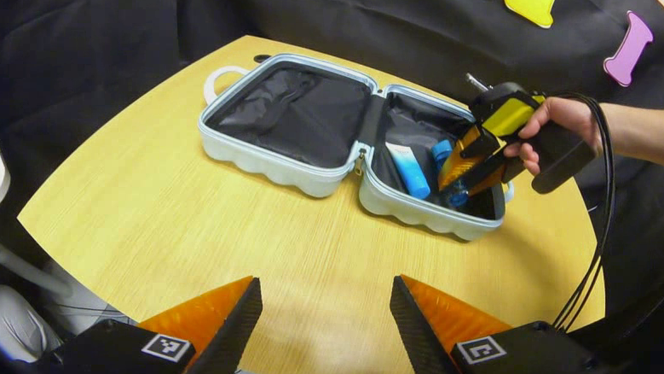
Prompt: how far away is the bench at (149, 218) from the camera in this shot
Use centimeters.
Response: Somewhere near 28 cm.

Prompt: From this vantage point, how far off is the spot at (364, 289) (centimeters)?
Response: 30 cm or so.

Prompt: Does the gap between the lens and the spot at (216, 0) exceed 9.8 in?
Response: yep

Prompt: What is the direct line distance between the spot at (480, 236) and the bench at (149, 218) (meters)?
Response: About 0.46 m apart.

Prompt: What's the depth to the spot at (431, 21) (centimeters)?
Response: Approximately 53 cm.

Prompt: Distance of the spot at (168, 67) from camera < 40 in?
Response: yep

